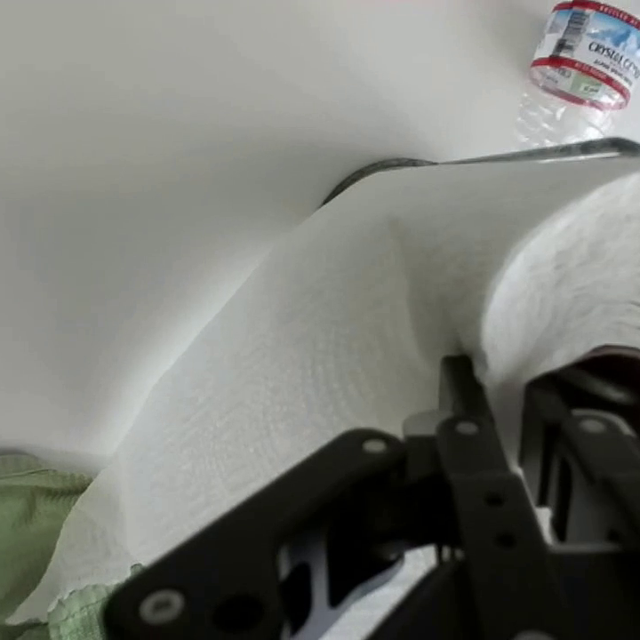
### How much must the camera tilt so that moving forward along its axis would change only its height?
About 17°

